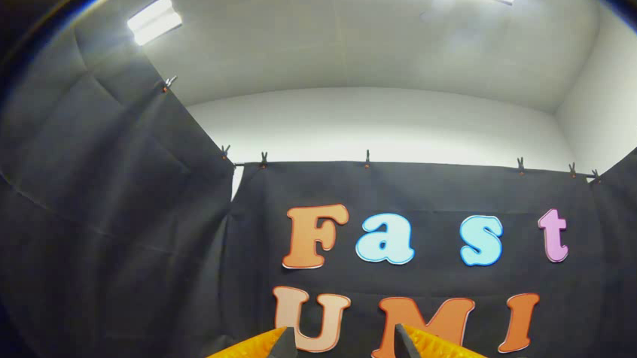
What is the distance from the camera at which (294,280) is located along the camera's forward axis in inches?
21.52

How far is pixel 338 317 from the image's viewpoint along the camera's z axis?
18.59 inches

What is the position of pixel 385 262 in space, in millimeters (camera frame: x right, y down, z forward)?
(152, 219, 510)

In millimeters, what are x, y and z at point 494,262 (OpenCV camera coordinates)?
(416, 215, 428)

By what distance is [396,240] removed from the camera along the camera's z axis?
527 mm

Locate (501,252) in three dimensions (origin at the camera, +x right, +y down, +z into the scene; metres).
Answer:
(0.441, 0.191, 0.435)

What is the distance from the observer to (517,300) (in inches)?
13.85

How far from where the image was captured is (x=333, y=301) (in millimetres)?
491

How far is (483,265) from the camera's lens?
434 millimetres

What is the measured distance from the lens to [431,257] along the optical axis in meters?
0.49

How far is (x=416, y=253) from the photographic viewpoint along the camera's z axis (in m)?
0.50

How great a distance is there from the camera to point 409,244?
20.28 inches
